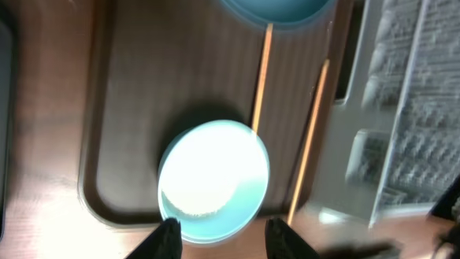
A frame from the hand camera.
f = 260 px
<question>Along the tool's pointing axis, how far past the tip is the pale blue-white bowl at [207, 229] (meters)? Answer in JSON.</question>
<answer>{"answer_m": 0.15}</answer>
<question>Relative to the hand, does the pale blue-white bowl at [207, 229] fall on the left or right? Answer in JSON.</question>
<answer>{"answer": "left"}</answer>
